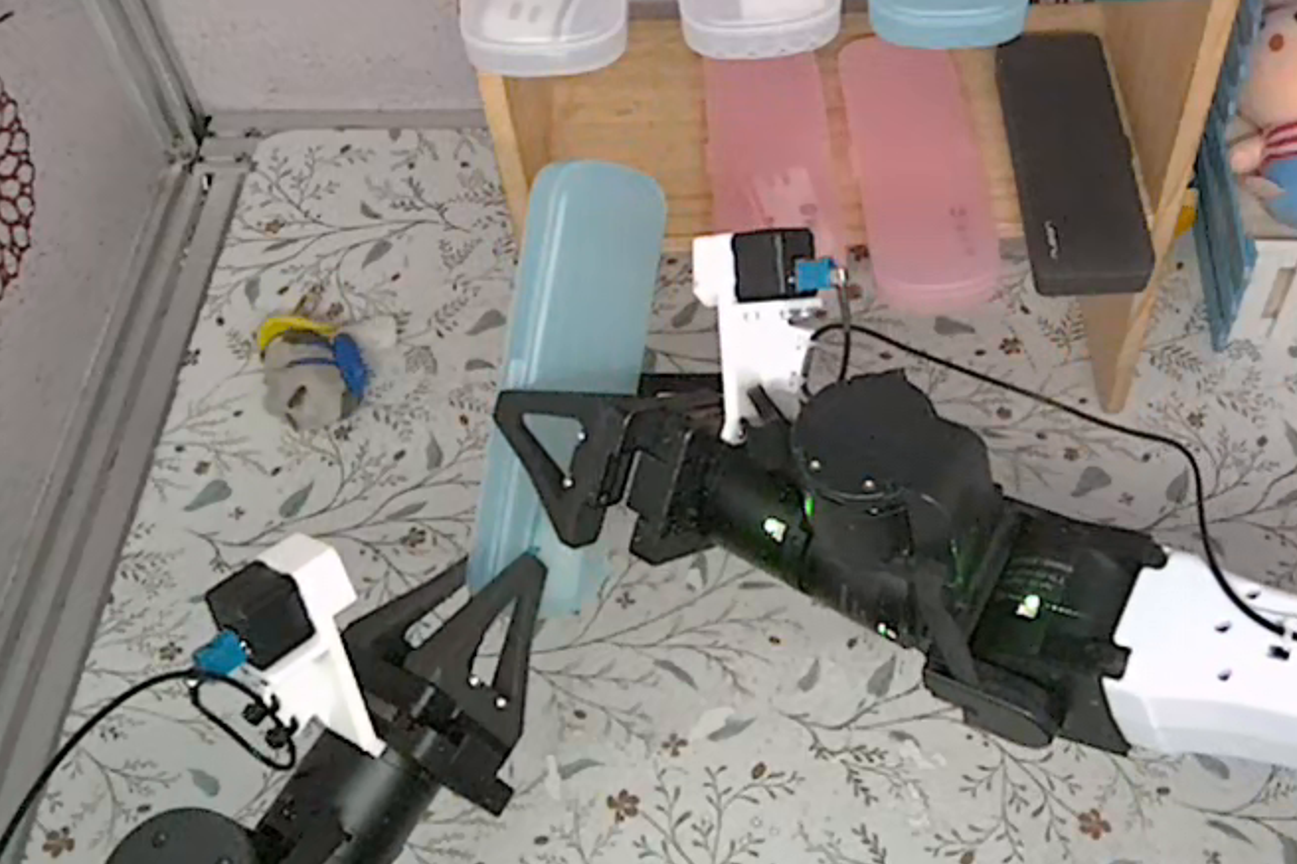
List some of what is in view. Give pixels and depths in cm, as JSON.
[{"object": "black pencil case", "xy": [1080, 186], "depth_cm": 89.6}, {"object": "small toy figure", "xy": [313, 376], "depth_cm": 101.8}]
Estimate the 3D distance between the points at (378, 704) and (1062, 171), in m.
0.49
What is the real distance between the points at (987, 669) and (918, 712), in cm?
38.3
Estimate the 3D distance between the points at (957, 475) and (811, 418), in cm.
5.9
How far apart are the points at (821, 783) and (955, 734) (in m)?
0.09
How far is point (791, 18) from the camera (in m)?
0.67
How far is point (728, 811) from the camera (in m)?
0.88
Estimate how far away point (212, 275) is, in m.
1.15
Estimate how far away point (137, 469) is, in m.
1.04
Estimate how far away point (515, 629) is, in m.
0.67
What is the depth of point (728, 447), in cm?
62.9
